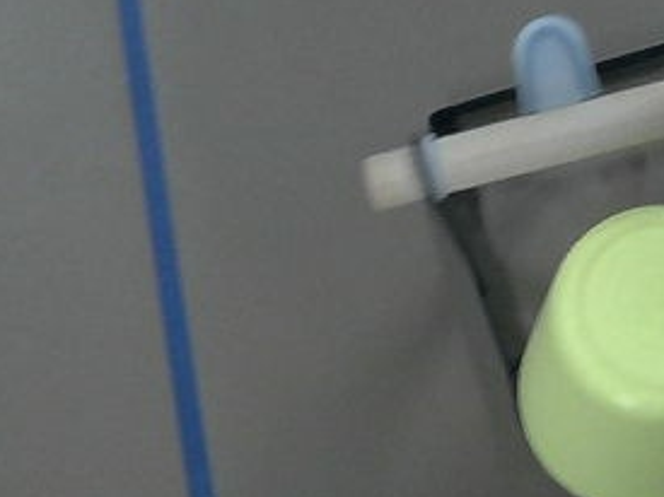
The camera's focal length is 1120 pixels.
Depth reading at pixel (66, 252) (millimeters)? Pixel (66, 252) sits about 486 mm away.
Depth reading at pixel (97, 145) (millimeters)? Pixel (97, 145) sits about 491 mm away.
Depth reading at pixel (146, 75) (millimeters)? Pixel (146, 75) sits about 492 mm away.
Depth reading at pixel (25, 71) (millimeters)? Pixel (25, 71) sits about 502 mm away.
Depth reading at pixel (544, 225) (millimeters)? Pixel (544, 225) sits about 447 mm away.
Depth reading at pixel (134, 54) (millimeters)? Pixel (134, 54) sits about 494 mm away.
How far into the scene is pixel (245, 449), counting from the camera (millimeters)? Its depth is about 460 mm.
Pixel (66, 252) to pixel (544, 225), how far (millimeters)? About 198 mm apart.
